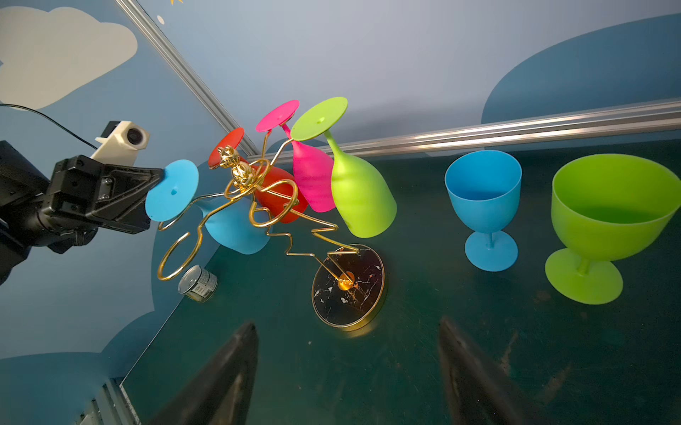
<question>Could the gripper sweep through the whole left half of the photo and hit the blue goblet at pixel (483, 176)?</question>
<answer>no</answer>
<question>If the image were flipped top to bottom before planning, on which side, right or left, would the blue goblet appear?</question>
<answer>right</answer>
